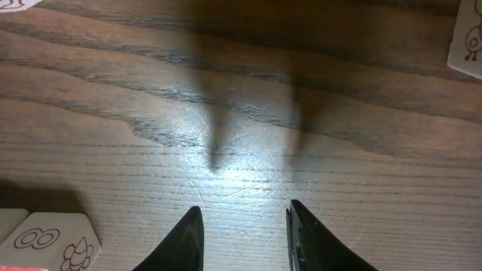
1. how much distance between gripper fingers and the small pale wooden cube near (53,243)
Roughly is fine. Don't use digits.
Nine centimetres
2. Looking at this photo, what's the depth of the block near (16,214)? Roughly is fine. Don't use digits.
Thirteen centimetres
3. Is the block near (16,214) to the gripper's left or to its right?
Left
